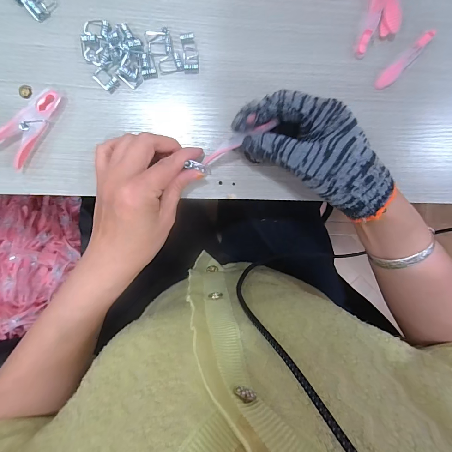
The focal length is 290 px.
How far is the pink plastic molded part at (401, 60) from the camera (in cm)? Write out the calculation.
Edge pixels: (375, 88), (435, 33)
Physical span ≈ 8.2 cm
Span in the image = √((435 − 375)² + (88 − 33)²) = 81 px
Distance from the camera = focal length × physical span / span in the image = 290 × 8.2 / 81 = 29.4 cm
